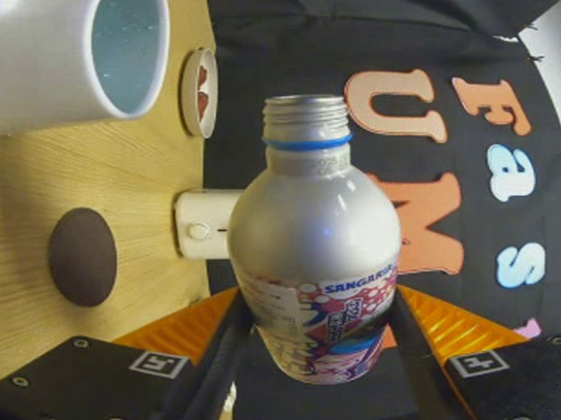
Question: teleop here, will the bottle fit between the pads at 50 millimetres open? Answer yes or no.
Answer: no

Question: Pick the farther one: the dark round coaster at pixel column 84, row 255 or the bottle. Answer in a sentence.
Answer: I think the dark round coaster.

Question: If you stretched a string from the bottle at pixel column 314, row 219 straight to the dark round coaster at pixel column 84, row 255, how long would it be? Tell me briefly.
Answer: roughly 214 millimetres

